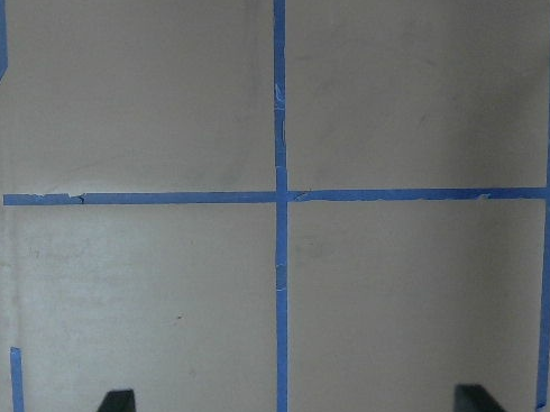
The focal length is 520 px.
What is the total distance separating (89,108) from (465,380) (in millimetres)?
418

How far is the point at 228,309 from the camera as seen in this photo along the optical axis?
1.549 feet

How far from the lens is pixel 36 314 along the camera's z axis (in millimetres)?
469

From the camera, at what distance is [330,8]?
0.452 m

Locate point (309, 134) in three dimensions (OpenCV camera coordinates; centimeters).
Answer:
(3.0, -6.3, 46.0)

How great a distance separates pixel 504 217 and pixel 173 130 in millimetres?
302

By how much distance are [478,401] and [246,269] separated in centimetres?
34.4

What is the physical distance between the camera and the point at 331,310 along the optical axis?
0.475 meters

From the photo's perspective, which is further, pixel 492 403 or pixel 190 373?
pixel 190 373

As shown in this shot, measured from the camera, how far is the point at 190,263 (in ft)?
1.535

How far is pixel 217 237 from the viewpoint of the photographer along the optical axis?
46.6 centimetres

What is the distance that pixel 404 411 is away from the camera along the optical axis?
484 mm

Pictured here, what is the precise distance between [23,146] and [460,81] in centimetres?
38.8

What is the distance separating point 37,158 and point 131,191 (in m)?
0.089

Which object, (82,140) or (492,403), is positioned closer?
(492,403)

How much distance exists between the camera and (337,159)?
1.518 feet

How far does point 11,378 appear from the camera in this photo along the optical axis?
1.553ft

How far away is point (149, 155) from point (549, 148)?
0.350 m

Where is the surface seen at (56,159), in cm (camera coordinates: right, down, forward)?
(-19.4, -4.1, 45.7)

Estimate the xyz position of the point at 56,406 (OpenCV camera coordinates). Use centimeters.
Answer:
(-20.4, 18.8, 47.7)
